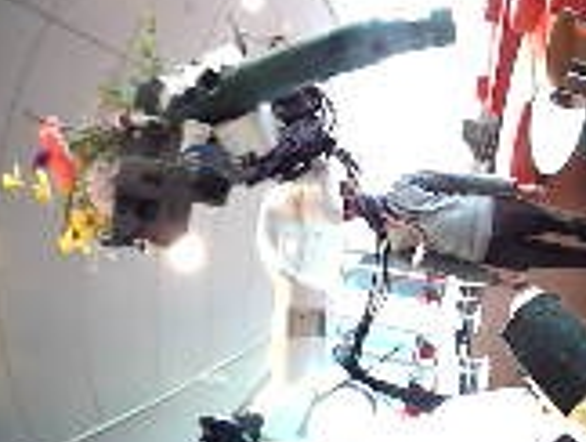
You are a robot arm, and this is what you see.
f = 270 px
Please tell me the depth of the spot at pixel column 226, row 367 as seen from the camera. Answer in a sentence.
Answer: The spot at pixel column 226, row 367 appears at a camera distance of 2771 millimetres.
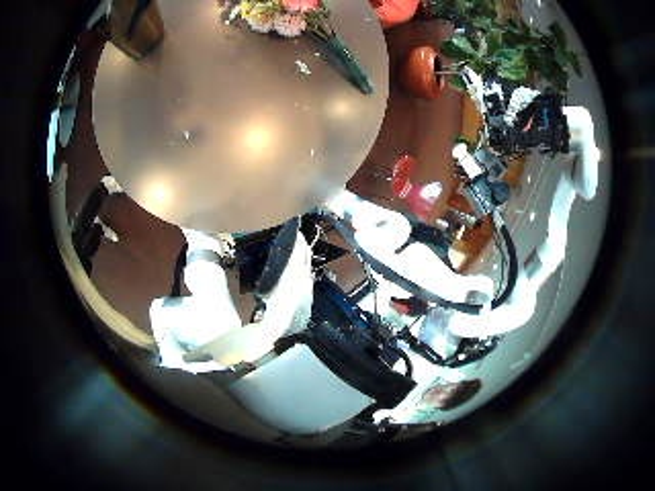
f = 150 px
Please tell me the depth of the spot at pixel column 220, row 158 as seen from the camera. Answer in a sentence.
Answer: The spot at pixel column 220, row 158 appears at a camera distance of 284 millimetres.
